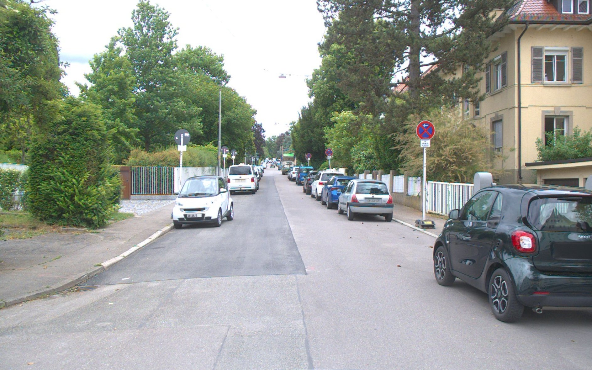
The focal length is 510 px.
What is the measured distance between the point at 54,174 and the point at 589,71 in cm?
2524

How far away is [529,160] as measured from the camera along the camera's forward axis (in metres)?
25.6

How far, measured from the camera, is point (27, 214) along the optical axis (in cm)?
1541

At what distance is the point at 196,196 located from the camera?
16.0 meters

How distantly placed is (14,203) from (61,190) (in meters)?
5.20

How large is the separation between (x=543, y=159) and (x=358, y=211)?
11.1m

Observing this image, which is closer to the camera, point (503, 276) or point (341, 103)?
point (503, 276)

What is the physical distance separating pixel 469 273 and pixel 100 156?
11.4 m

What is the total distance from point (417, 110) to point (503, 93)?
15.1 ft

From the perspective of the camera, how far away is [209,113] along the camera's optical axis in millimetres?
54484

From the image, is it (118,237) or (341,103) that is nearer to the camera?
(118,237)

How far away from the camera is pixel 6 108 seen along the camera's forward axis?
8.51 m

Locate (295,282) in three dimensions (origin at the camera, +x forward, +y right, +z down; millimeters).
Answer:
(7521, -4, 1378)

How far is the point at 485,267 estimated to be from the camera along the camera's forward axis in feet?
21.1

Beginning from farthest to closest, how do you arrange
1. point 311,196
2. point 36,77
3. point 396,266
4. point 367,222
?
1. point 311,196
2. point 367,222
3. point 396,266
4. point 36,77

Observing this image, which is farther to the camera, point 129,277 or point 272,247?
point 272,247

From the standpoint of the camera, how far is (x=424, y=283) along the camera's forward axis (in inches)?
306

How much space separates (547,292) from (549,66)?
28.3 m

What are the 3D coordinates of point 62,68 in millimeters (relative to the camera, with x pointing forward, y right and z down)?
(8971, -4121, -1960)

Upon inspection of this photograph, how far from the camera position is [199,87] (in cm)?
5214

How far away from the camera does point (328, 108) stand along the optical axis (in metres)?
58.1

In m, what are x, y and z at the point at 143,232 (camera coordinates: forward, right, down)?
(14.06, -4.23, 1.24)

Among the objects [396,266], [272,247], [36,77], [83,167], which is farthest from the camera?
[83,167]
